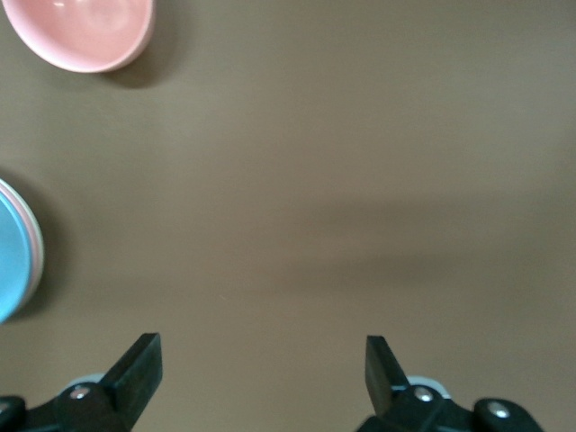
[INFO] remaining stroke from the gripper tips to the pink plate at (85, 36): 23.5 centimetres
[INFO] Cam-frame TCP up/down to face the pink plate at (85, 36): up
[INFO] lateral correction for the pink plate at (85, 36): left
